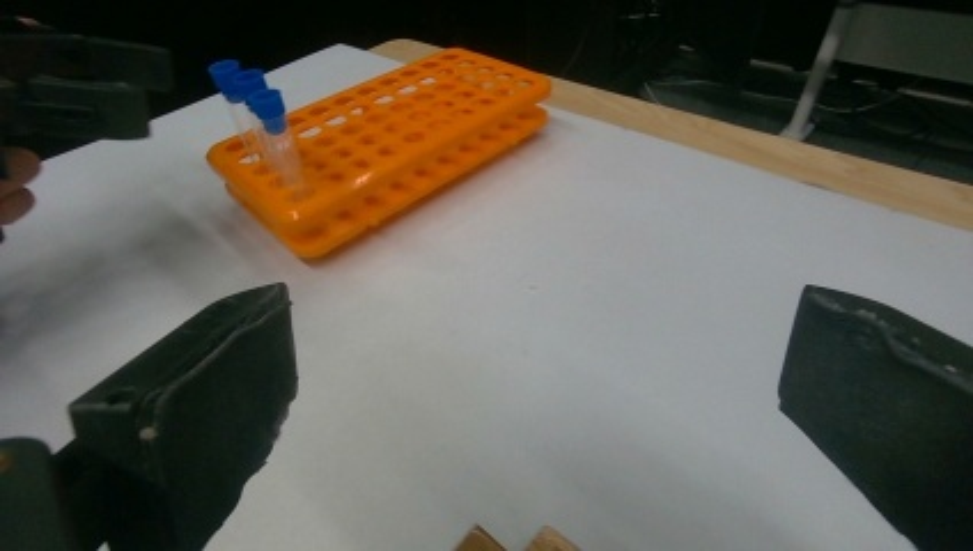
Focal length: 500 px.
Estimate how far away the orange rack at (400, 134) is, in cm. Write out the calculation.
True size ≈ 23.9 cm
Edges: (248, 208), (546, 83)
Apparent size = √((546 - 248)² + (208 - 83)²) = 323 px
Distance = focal length × true size / apparent size = 500 × 23.9 / 323 = 37.0 cm
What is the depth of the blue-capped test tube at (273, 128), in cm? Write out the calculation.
True size ≈ 5.3 cm
Edges: (261, 90), (291, 184)
Apparent size = √((291 - 261)² + (184 - 90)²) = 99 px
Distance = focal length × true size / apparent size = 500 × 5.3 / 99 = 26.8 cm
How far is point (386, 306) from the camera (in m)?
0.30
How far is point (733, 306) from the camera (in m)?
0.28
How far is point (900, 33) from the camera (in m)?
1.26
